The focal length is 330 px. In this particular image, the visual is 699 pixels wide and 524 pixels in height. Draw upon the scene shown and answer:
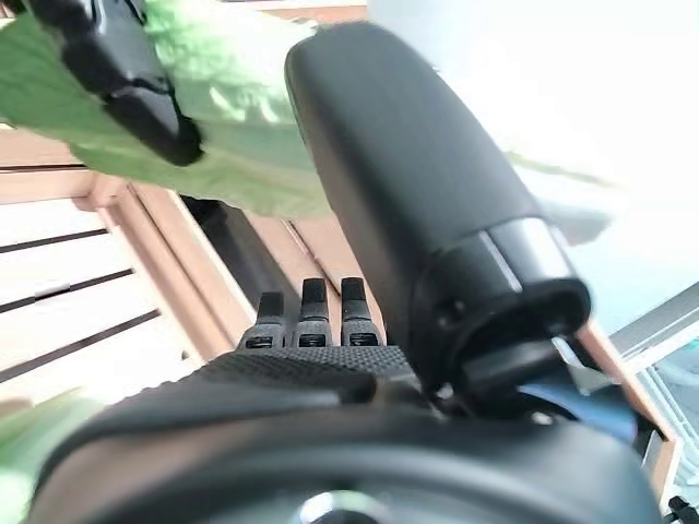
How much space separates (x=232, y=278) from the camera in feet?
1.441

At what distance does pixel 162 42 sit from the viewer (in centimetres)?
15.5

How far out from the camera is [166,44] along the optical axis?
0.155 m

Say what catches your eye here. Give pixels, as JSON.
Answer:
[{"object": "leaf", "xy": [230, 98]}]

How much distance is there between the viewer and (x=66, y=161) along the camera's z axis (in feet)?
1.382

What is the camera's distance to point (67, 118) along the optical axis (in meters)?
0.158

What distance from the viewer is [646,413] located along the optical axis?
0.600 metres

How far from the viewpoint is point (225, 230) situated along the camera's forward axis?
1.568 feet
